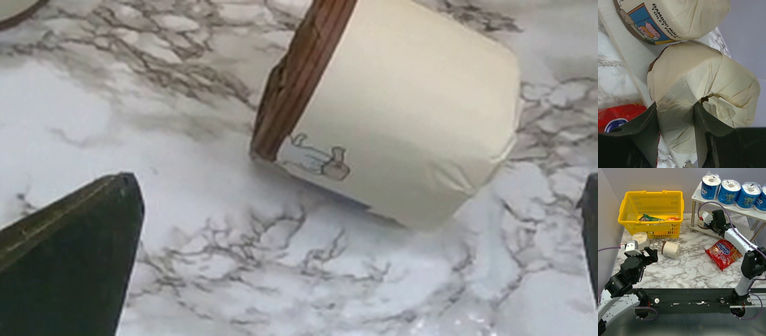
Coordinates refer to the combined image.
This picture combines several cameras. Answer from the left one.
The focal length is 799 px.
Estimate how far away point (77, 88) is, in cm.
43.2
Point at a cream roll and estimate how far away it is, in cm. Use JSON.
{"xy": [391, 98], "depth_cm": 37.3}
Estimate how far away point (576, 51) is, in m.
0.579
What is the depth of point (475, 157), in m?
0.379
